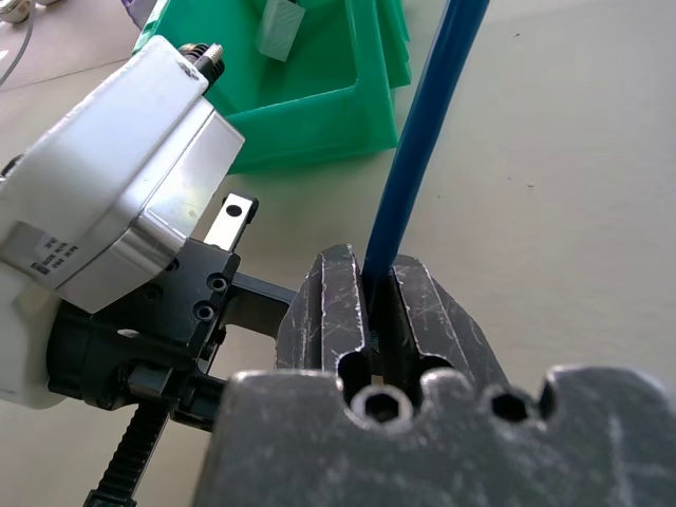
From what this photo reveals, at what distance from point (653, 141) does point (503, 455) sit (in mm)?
166

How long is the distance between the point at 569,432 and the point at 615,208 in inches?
5.42

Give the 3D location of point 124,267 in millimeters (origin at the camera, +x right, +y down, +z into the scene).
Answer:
(-36, 3, 72)

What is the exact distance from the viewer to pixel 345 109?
0.178m

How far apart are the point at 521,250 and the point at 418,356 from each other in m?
0.108

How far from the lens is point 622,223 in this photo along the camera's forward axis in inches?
5.73

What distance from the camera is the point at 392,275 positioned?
0.082 meters

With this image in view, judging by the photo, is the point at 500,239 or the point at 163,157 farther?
the point at 500,239

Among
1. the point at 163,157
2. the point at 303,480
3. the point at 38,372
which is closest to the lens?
the point at 303,480

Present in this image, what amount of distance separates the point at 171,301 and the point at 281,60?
0.206m

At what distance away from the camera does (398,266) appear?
84 mm

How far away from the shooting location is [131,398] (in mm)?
114

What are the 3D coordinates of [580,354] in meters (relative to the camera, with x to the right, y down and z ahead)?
(0.077, 0.032, 0.128)

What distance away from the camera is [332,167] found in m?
0.211

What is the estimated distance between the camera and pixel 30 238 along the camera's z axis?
0.226 feet

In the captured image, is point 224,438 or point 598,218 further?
point 598,218

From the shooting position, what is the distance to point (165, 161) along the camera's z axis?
2.82 inches
